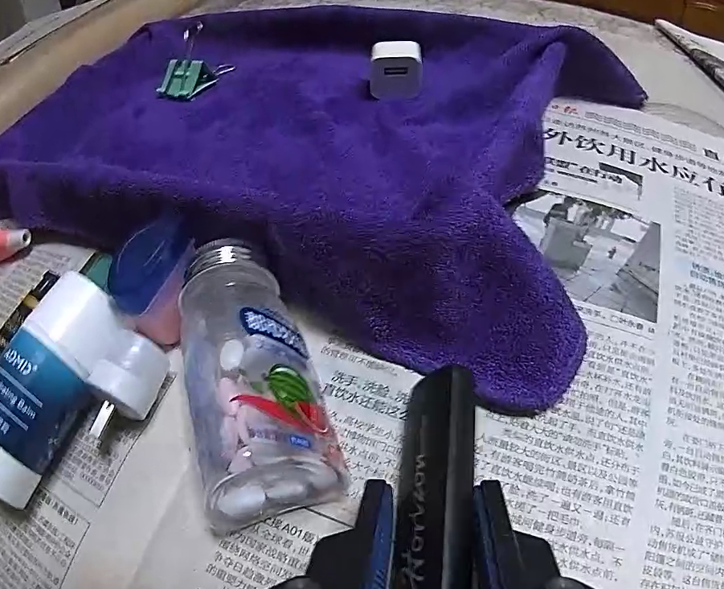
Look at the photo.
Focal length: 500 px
(1) Less than 50 mm from the camera: is that where the spot at (149, 569) is? Return a boolean.
Solution: False
(2) Tell me how far it is between the spot at (126, 588) and the spot at (627, 392).
Solution: Around 162 mm.
(3) Estimate the distance between the camera and the spot at (69, 39).
Solution: Around 423 mm.
(4) If I'm looking through this camera, how far away is the spot at (721, 419)?
Solution: Around 123 mm.
